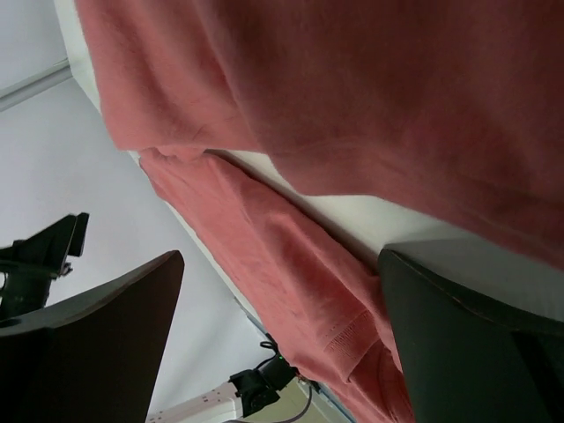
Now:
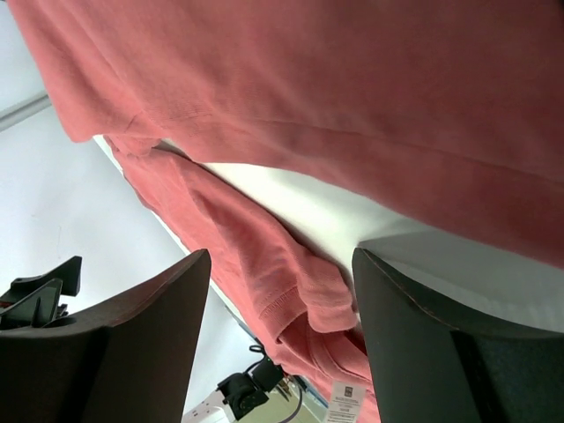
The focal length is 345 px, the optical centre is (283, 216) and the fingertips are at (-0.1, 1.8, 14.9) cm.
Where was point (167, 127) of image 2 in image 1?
[285, 154]
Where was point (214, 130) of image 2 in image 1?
[350, 158]
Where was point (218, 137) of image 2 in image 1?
[351, 166]
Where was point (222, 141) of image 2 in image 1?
[354, 170]
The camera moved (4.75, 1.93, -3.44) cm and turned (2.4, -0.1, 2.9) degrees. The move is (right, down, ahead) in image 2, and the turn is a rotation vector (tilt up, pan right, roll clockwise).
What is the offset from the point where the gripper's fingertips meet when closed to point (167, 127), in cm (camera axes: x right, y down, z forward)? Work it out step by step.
Same point in image 1: (285, 154)
Lens distortion: small
With the camera's turn undone = (285, 154) rotated by (-2.4, 0.1, -2.9) degrees = (283, 169)
Parallax in x = 283 - 167 = 116 px
Pixels from centre = 283 - 283 = 0 px
Depth = (focal length × move right - pixels from centre × move ahead) / parallax = (345 × 4.75 - 0 × (-3.44)) / 116 = (1638.75 - 0) / 116 = 1638.75 / 116 = 14.1 cm
Right of the camera = (x - centre x) × depth / focal length = (167 - 283) × 14.1 / 345 = -4.7 cm
Down from the camera = (y - centre y) × depth / focal length = (127 - 216) × 14.1 / 345 = -3.6 cm
Offset = (right, down, depth) - fingertips = (-4.7, -3.6, 14.1) - (-0.1, 1.8, 14.9) = (-4.6, -5.4, -0.8) cm
Between the fingers? no
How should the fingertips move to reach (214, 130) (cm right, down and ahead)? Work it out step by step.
Same point in image 1: (350, 158)
Lens distortion: small
With the camera's turn undone = (350, 158) rotated by (-2.4, 0.1, -2.9) degrees = (348, 169)
Parallax in x = 348 - 214 = 134 px
Pixels from centre = 348 - 283 = 65 px
Depth = (focal length × move right - pixels from centre × move ahead) / parallax = (345 × 4.75 - 65 × (-3.44)) / 134 = (1638.75 - (-223.6)) / 134 = 1862.35 / 134 = 13.9 cm
Right of the camera = (x - centre x) × depth / focal length = (214 - 283) × 13.9 / 345 = -2.8 cm
Down from the camera = (y - centre y) × depth / focal length = (130 - 216) × 13.9 / 345 = -3.5 cm
Offset = (right, down, depth) - fingertips = (-2.8, -3.5, 13.9) - (-0.1, 1.8, 14.9) = (-2.7, -5.3, -1.0) cm
Between the fingers? no
